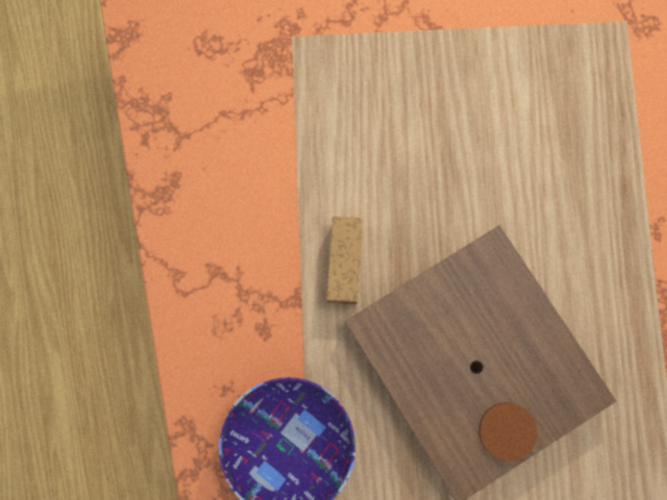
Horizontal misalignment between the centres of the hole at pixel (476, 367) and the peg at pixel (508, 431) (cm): 6.5
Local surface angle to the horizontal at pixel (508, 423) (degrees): 0
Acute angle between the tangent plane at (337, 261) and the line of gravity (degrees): 90
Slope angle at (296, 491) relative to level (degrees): 46
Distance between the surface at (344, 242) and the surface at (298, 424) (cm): 18.9
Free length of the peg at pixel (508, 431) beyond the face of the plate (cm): 0.7
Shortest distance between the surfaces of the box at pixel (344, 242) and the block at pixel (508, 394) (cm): 0.9
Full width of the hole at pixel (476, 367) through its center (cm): 1.3
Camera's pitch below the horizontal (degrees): 82
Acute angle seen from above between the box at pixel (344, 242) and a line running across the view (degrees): 86
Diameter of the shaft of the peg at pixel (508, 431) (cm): 5.3
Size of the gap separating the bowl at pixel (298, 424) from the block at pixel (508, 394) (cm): 4.4
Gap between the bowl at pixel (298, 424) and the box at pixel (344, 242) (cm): 7.9
